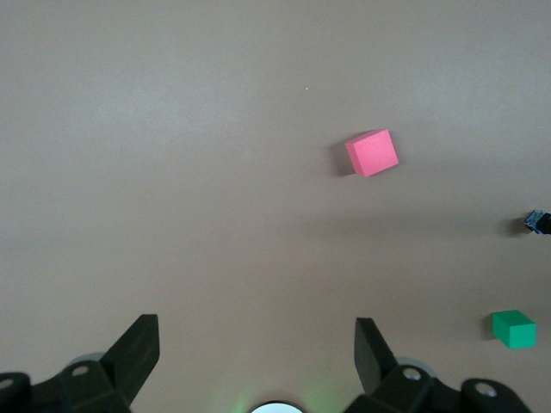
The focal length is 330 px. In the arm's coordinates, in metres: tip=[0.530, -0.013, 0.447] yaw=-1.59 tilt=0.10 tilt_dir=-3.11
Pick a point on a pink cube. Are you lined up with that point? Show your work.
Pink cube: at (372, 152)
Where the gripper would land: (271, 198)
Error right in the picture ≈ 0.165 m
Error up in the picture ≈ 0.080 m
Picture right, in the arm's axes = (cos(yaw), sin(yaw)) = (cos(-1.59), sin(-1.59)) = (-0.019, -1.000)
Picture up, in the arm's axes = (-sin(yaw), cos(yaw)) = (1.000, -0.019)
Move = error right × picture right + error up × picture up = 0.165 × (-0.019, -1.000) + 0.080 × (1.000, -0.019) = (0.077, -0.167) m
Target = tip + move = (0.530, -0.013) + (0.077, -0.167) = (0.607, -0.180) m
Length of the move = √(0.077² + (-0.167)²) = 0.184 m
Lined up (within 0.02 m)? 0.184 ≥ 0.02, so no
